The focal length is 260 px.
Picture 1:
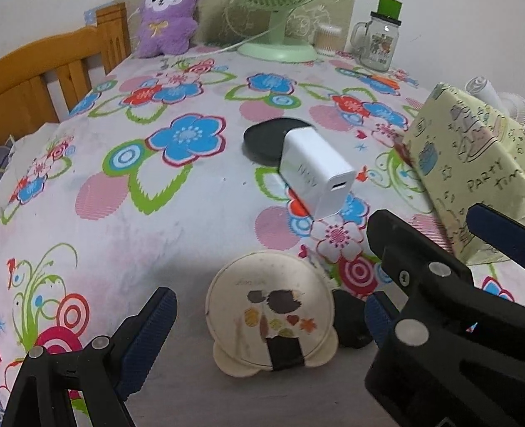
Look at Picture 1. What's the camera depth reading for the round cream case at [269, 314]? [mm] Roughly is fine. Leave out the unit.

135

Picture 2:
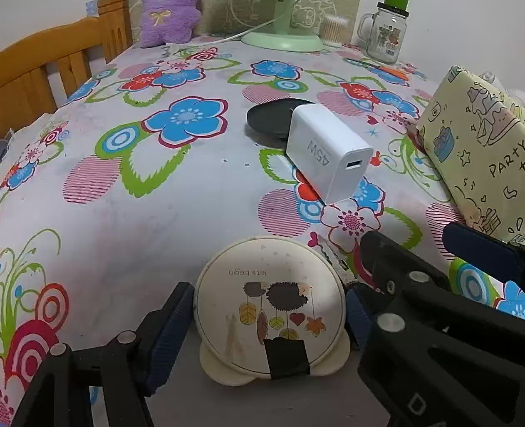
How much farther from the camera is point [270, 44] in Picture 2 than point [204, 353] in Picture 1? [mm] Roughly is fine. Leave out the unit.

280

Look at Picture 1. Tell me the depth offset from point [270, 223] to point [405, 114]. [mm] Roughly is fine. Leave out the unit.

153

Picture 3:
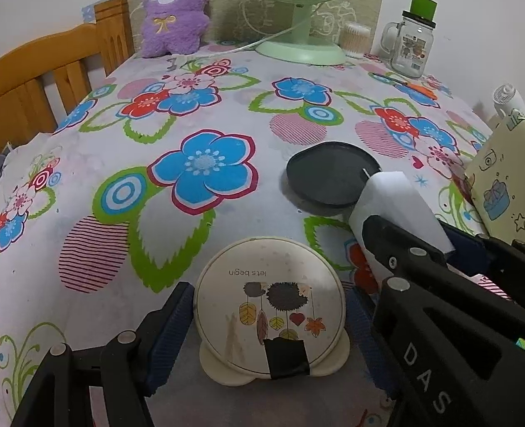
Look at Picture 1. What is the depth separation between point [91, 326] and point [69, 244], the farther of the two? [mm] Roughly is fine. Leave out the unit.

35

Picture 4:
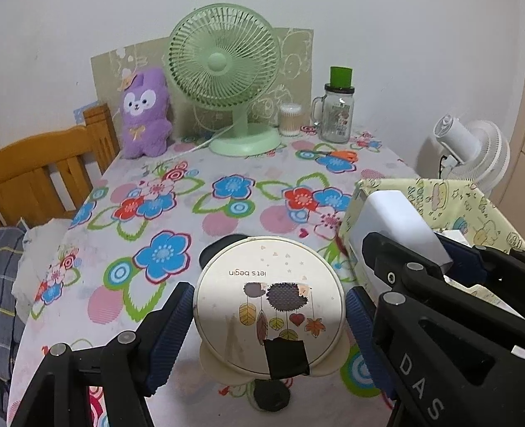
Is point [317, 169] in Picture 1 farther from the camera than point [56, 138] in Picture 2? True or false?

false

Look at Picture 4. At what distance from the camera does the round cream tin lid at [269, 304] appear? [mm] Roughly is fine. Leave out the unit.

114

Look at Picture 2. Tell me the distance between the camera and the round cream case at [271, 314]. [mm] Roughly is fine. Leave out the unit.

112

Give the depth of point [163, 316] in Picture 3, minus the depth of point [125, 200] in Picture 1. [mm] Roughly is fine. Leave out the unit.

-106

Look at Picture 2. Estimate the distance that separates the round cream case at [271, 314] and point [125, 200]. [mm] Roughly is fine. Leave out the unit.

124

